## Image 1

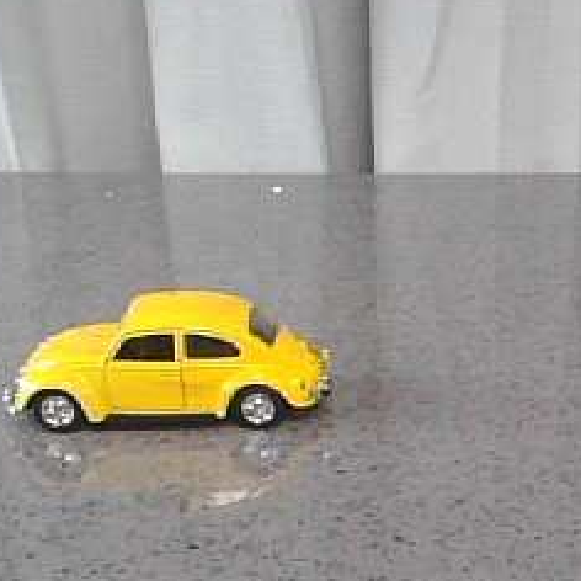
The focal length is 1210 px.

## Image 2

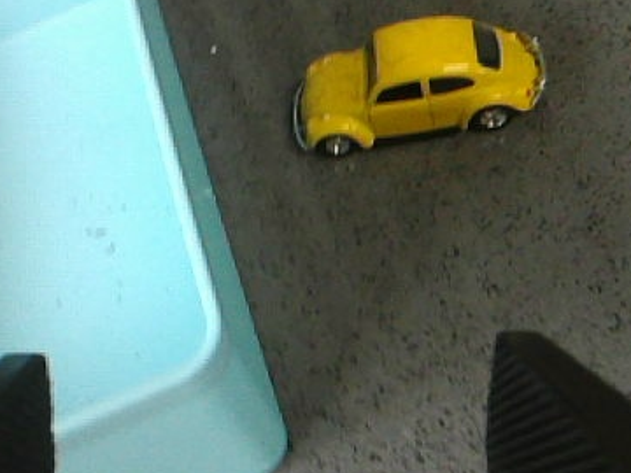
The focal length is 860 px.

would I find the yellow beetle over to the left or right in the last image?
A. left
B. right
B.
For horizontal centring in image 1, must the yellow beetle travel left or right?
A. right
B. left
A.
